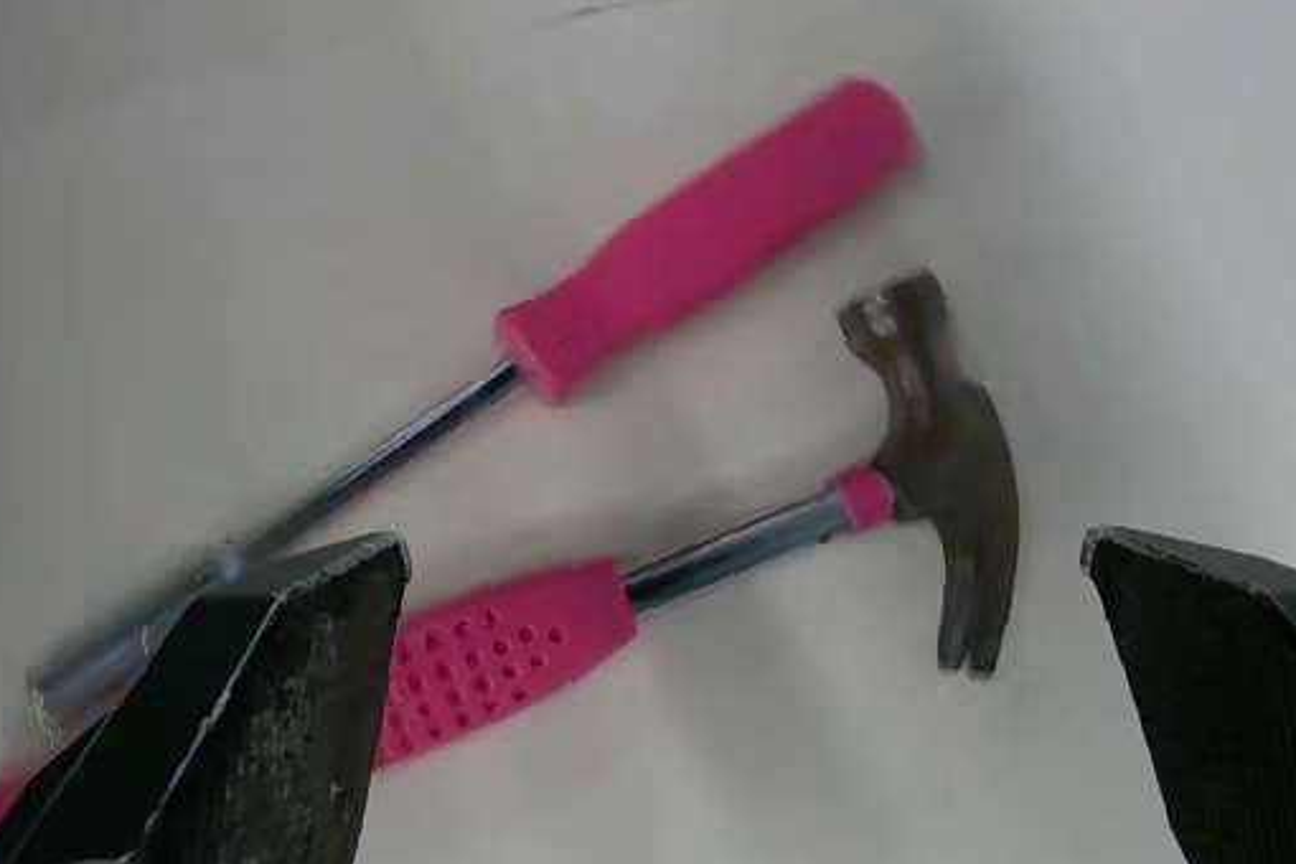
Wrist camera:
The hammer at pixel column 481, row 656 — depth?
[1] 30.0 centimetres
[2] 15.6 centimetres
[2]

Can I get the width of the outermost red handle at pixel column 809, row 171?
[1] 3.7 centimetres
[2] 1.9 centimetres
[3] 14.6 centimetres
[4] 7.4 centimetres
[2]

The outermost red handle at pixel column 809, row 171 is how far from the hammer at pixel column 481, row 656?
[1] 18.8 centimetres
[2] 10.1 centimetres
[2]

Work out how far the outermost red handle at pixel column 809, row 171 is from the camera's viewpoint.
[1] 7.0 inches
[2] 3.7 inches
[1]

